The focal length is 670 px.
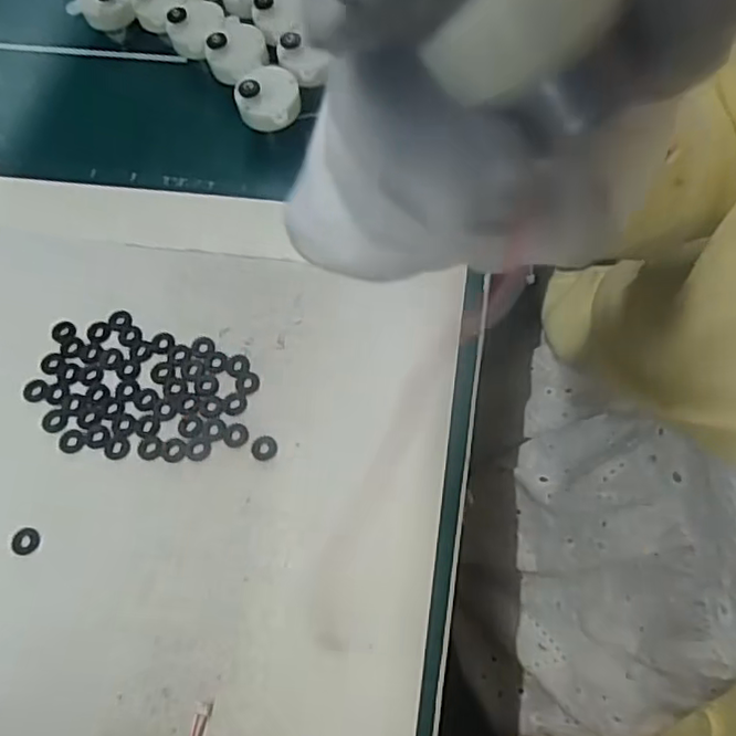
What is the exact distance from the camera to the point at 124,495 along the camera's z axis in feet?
0.901

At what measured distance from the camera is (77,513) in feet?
0.893

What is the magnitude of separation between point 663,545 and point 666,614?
0.103 ft

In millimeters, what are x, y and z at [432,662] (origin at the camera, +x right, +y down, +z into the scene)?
(23, 107, 243)

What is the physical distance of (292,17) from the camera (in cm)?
36.8

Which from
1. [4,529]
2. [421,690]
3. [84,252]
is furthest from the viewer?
[84,252]

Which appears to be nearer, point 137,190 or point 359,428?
point 359,428

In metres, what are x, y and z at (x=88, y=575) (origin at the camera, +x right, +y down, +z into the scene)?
(-0.108, 0.081, 0.261)

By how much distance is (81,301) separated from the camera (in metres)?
0.316

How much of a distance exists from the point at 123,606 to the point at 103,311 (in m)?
0.134

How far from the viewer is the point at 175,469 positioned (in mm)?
279

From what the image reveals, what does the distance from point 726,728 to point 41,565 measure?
10.61 inches

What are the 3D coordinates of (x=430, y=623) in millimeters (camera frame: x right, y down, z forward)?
(23, 94, 246)

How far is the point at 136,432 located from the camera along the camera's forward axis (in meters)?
0.286

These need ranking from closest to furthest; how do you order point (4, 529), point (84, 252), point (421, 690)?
point (421, 690)
point (4, 529)
point (84, 252)

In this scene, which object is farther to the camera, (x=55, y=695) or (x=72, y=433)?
(x=72, y=433)

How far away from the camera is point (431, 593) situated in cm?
24.9

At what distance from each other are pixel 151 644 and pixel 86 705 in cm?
2.9

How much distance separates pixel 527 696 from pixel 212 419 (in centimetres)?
24.0

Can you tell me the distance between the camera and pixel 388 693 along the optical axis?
0.238 meters

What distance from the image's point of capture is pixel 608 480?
0.308 meters

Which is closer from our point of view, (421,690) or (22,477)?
(421,690)

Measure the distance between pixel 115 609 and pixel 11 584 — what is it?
0.140ft
